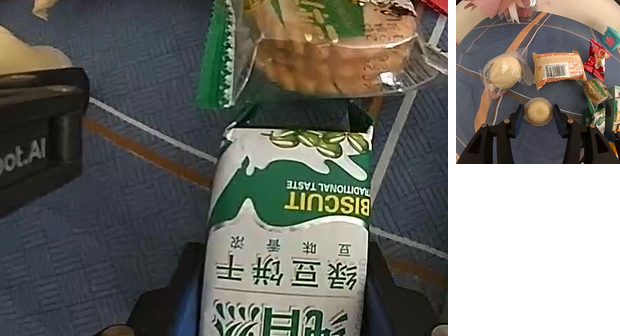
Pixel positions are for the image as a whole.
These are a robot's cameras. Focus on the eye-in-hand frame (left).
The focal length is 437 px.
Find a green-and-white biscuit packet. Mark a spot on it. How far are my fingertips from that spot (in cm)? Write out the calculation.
Where the fingertips would meet: at (278, 257), depth ~ 12.9 cm
Green-and-white biscuit packet: at (288, 249), depth ~ 10.0 cm
Ahead = object depth - fingertip depth = 10.0 - 12.9 = -2.9 cm
Right of the fingertips ~ 0.2 cm
Down from the fingertips ~ -1.0 cm
Total distance = sqrt(ahead**2 + right**2 + down**2) = sqrt((-2.9)**2 + 0.2**2 + (-1.0)**2) = 3.1 cm
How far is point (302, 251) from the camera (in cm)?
10.0
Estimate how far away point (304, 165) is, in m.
0.11
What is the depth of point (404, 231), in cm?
12.5
